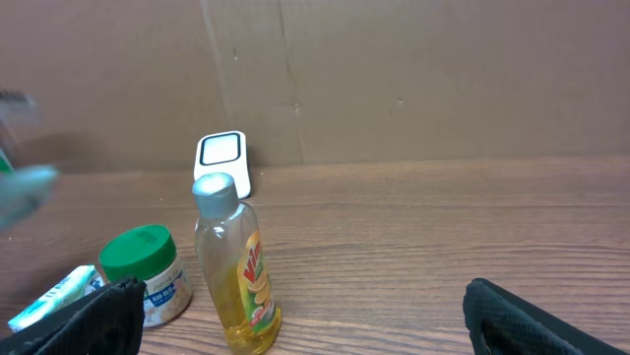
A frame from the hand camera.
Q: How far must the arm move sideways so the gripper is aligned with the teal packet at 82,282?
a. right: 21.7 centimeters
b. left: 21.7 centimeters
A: b. left: 21.7 centimeters
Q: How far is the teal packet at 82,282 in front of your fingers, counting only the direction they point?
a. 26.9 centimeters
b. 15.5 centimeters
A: b. 15.5 centimeters
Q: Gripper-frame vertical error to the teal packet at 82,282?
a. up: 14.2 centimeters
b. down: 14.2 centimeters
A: b. down: 14.2 centimeters
